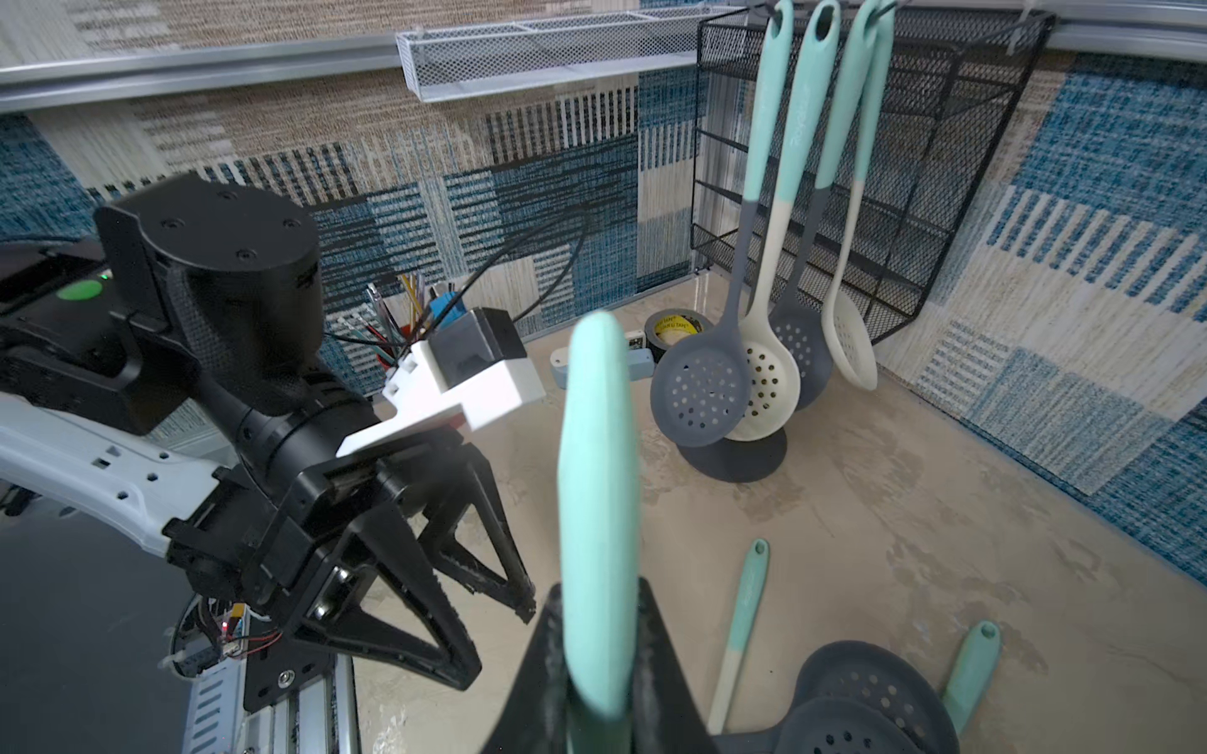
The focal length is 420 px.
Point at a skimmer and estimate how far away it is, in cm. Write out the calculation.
Pixel: (598, 456)
Endpoints: (559, 532), (639, 532)
Size in the image = 639 - 559 = 80 px
Physical size ≈ 1.3 cm
Distance from the camera = focal length × physical size / size in the image = 420 × 1.3 / 80 = 6.8 cm
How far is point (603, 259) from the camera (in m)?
0.800
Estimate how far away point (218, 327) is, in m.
0.177
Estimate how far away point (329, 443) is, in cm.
20.9
